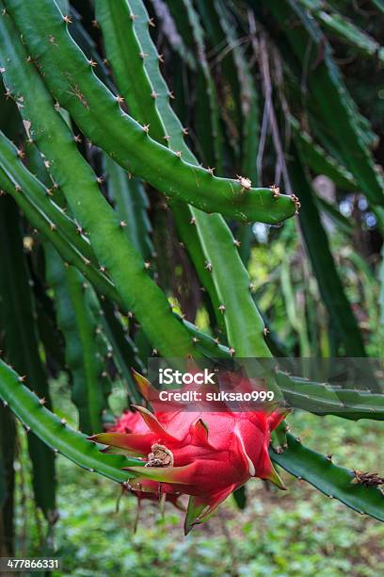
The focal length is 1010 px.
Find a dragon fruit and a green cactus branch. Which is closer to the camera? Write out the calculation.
Dragon fruit: at (194, 451), depth ≈ 70.8 cm
Green cactus branch: at (78, 339), depth ≈ 100.1 cm
Depths: 70.8 < 100.1
Closer to the camera: dragon fruit
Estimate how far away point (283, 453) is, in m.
0.790
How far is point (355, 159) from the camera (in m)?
1.313
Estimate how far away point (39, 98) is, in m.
0.799
